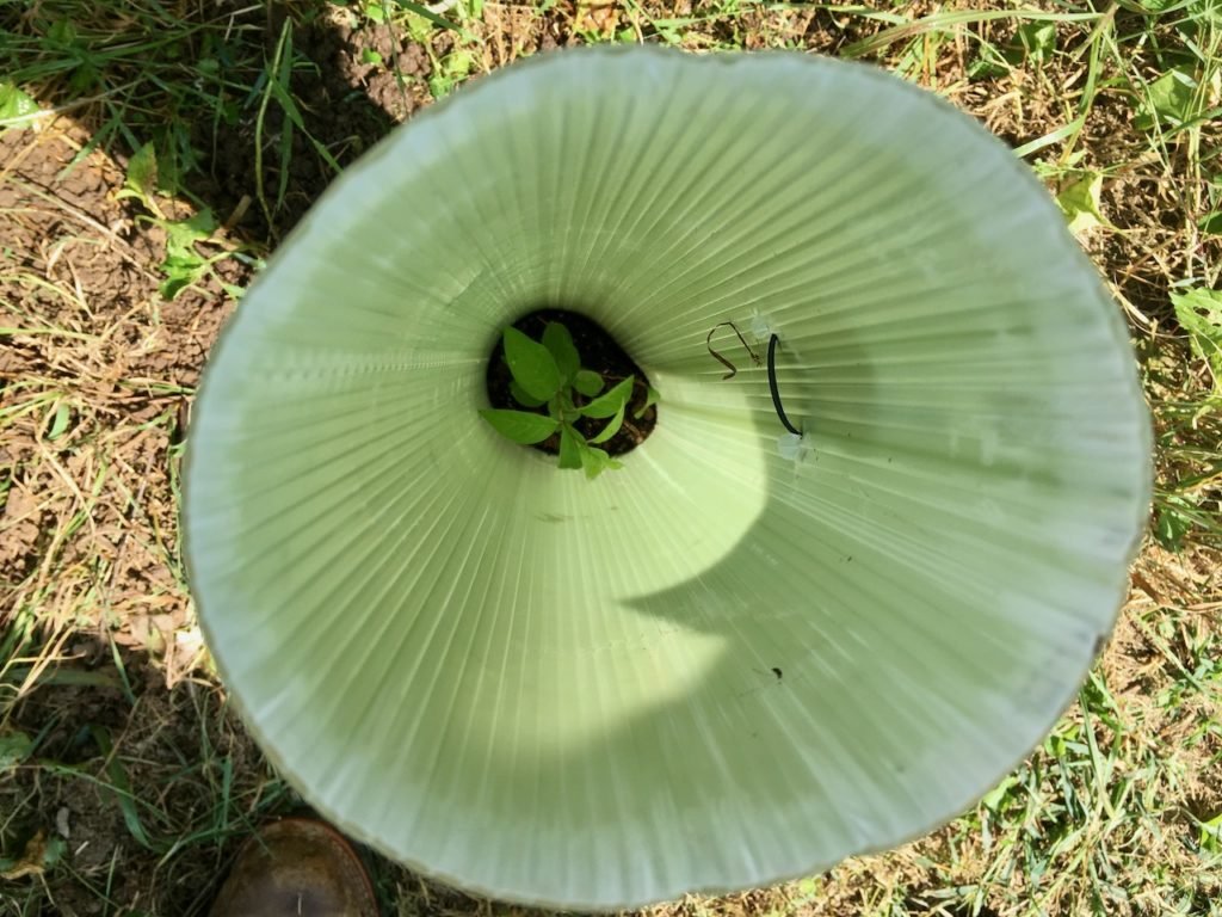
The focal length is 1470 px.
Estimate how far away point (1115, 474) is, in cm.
59.9
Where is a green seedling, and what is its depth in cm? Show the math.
Pixel: (560, 399)
Edges: (503, 336), (621, 466)
Size in pixels = sqrt((621 - 503)**2 + (466 - 336)**2) = 176 px
True size ~ 9.2 cm
Depth = focal length * true size / size in pixels = 1470 * 9.2 / 176 = 76.8 cm
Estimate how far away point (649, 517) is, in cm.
73.4
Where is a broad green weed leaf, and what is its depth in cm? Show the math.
Pixel: (185, 252)
Edges: (167, 299), (204, 208)
Size in pixels = sqrt((204 - 167)**2 + (299 - 208)**2) = 98 px
True size ~ 6.0 cm
Depth = focal length * true size / size in pixels = 1470 * 6.0 / 98 = 90.0 cm
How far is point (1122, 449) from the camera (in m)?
0.60
